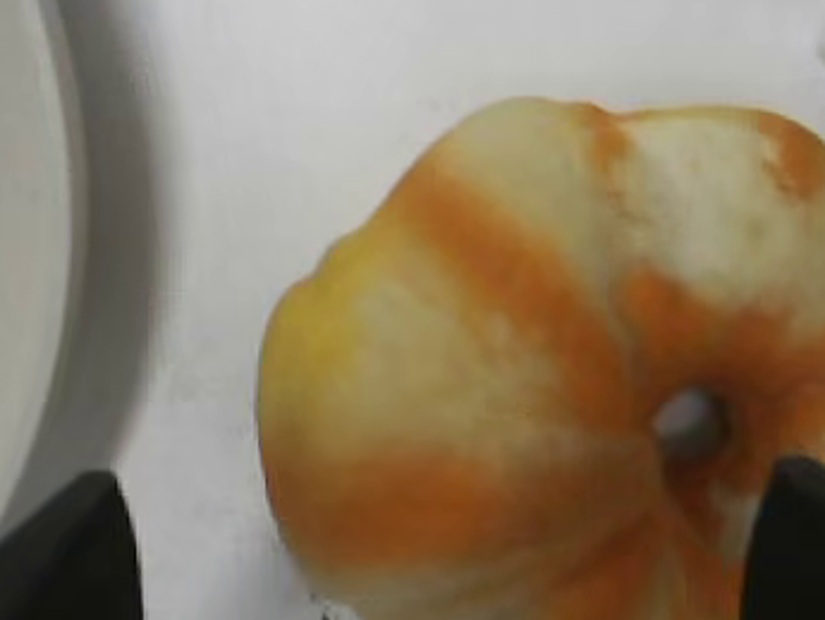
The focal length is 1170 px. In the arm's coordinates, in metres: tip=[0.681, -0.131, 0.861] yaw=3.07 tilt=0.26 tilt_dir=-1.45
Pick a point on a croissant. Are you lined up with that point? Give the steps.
Croissant: pixel (575, 417)
Spot straight below the gripper: (454, 495)
Gap right in the image ≈ 0.015 m
Gap up in the image ≈ 0.008 m
Image right, in the arm's axes = (cos(yaw), sin(yaw)) = (cos(3.07), sin(3.07)) = (-0.997, 0.072)
Image up, in the arm's axes = (-sin(yaw), cos(yaw)) = (-0.072, -0.997)
Move = gap right × image right + gap up × image up = 0.015 × (-0.997, 0.072) + 0.008 × (-0.072, -0.997) = (-0.016, -0.007) m
Target = tip + move = (0.681, -0.131) + (-0.016, -0.007) = (0.665, -0.138) m
Length of the move = √((-0.016)² + (-0.007)²) = 0.017 m
Lined up (within 0.02 m)? 0.017 < 0.02, so yes
